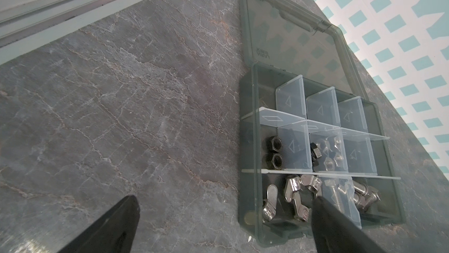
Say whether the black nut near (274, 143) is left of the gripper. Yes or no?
no
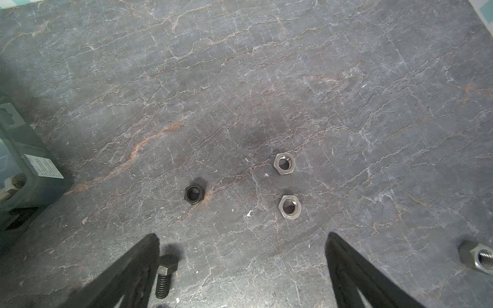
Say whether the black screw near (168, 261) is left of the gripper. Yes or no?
yes
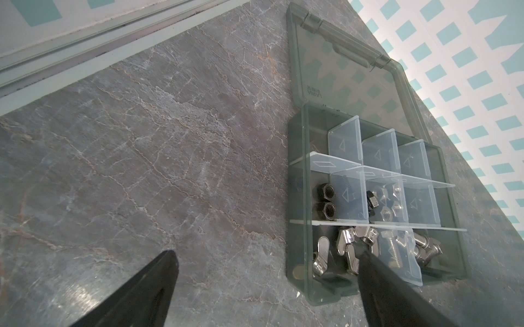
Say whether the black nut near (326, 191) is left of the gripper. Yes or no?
no
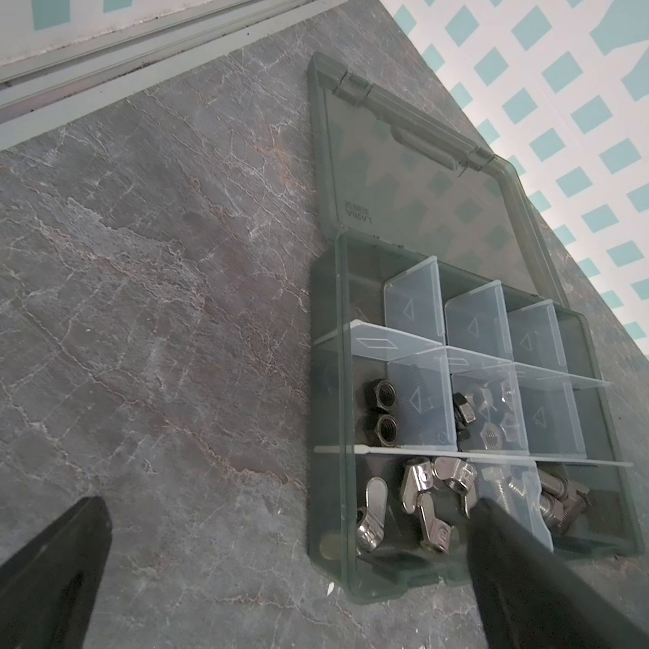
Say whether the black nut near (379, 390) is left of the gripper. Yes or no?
no
